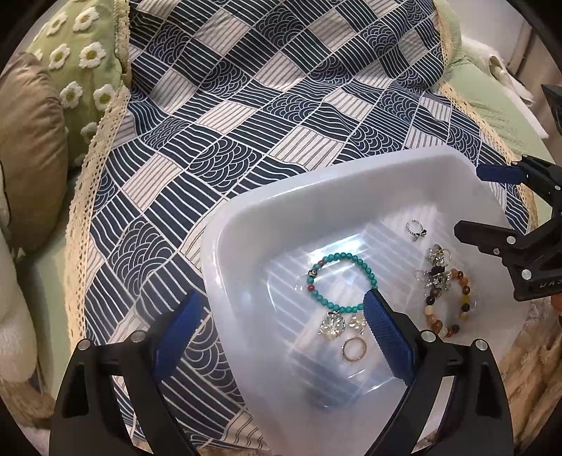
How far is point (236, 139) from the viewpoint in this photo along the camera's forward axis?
0.264 meters

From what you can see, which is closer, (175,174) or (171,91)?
(175,174)

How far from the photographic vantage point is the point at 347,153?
0.249 meters

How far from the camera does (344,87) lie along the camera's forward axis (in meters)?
0.326

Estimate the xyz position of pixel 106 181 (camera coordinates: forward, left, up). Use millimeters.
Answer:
(231, 251, 76)

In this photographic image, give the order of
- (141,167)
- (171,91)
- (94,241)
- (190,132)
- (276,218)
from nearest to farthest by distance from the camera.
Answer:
(276,218) < (94,241) < (141,167) < (190,132) < (171,91)

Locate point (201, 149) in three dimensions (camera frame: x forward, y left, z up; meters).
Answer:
(0.255, 0.103, 0.109)

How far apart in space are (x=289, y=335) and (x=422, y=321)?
0.131 metres

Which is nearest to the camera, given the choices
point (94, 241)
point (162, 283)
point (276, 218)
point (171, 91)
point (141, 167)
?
point (276, 218)

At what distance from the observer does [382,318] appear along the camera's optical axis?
87 millimetres

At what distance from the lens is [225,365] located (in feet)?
0.505

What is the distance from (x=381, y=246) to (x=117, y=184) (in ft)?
1.131

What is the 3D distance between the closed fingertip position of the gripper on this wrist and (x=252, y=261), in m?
0.045

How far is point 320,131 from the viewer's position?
0.883ft

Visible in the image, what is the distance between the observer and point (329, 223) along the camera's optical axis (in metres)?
0.184

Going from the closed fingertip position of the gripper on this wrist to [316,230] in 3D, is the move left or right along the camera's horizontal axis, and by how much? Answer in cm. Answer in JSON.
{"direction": "right", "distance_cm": 3.2}

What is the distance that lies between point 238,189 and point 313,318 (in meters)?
0.151

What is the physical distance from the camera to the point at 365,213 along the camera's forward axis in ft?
0.631

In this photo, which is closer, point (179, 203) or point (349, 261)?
point (349, 261)

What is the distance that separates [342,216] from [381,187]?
0.044m

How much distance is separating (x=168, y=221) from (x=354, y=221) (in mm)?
191

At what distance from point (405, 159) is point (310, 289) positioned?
14.1 centimetres

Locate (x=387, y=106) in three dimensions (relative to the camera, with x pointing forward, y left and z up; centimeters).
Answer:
(31.0, -19.6, 23.1)

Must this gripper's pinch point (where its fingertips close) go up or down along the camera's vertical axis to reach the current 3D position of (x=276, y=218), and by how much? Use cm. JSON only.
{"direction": "up", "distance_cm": 4.5}

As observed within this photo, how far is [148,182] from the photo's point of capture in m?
0.235

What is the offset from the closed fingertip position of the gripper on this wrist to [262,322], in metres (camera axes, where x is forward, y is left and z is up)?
(0.037, 0.014, -0.039)

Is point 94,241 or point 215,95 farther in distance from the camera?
point 215,95
